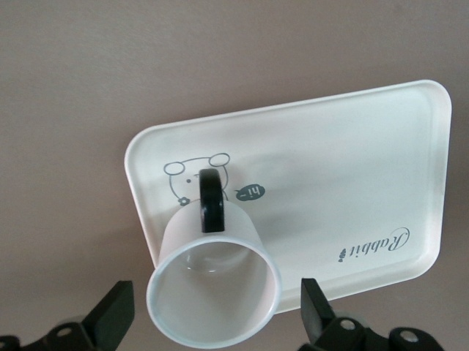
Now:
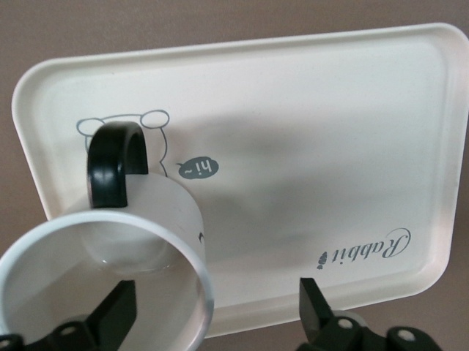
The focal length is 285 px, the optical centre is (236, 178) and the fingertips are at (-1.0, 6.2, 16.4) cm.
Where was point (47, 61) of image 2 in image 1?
[150, 128]
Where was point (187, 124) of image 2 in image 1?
[242, 162]
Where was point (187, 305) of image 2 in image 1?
[257, 290]
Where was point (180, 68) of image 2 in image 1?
[238, 123]
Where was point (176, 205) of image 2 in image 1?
[246, 223]
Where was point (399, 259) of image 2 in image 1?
[401, 251]
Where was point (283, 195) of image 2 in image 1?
[312, 208]
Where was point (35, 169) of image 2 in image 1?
[137, 202]
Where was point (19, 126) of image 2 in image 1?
[128, 173]
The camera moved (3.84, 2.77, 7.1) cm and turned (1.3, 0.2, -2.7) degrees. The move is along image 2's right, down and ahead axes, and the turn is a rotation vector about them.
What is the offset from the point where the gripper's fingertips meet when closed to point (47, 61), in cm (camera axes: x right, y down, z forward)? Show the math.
In image 1: (150, 128)
Lens distortion: small
Corrected for the turn = (150, 128) rotated by (-1.3, -0.2, 2.7) degrees = (152, 131)
Disparity in x = 152 - 47 = 105 px
Pixels from centre = 152 - 236 = -84 px
Depth = (focal length * move right - pixels from centre * move ahead) / disparity = (285 * 3.84 - (-84) * 7.1) / 105 = (1094.4 - (-596.4)) / 105 = 1690.8 / 105 = 16.1 cm
Right of the camera ≈ -10.8 cm
Down from the camera ≈ -6.7 cm
Offset = (right, down, depth) - fingertips = (-10.8, -6.7, 16.1) - (-1.0, 6.2, 16.4) = (-9.8, -12.9, -0.3) cm
Would closing now pinch that exact spot? no
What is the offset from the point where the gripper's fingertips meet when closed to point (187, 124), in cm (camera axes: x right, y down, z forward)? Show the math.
In image 1: (242, 162)
Lens distortion: small
Corrected for the turn = (242, 162) rotated by (-1.3, -0.2, 2.7) degrees = (242, 169)
Disparity in x = 242 - 187 = 55 px
Pixels from centre = 242 - 236 = 6 px
Depth = (focal length * move right - pixels from centre * move ahead) / disparity = (285 * 3.84 - 6 * 7.1) / 55 = (1094.4 - 42.6) / 55 = 1051.8 / 55 = 19.1 cm
Right of the camera = (x - centre x) * depth / focal length = (187 - 236) * 19.1 / 285 = -3.3 cm
Down from the camera = (y - centre y) * depth / focal length = (124 - 178) * 19.1 / 285 = -3.6 cm
Offset = (right, down, depth) - fingertips = (-3.3, -3.6, 19.1) - (-1.0, 6.2, 16.4) = (-2.3, -9.8, 2.7) cm
Would closing now pinch that exact spot? no
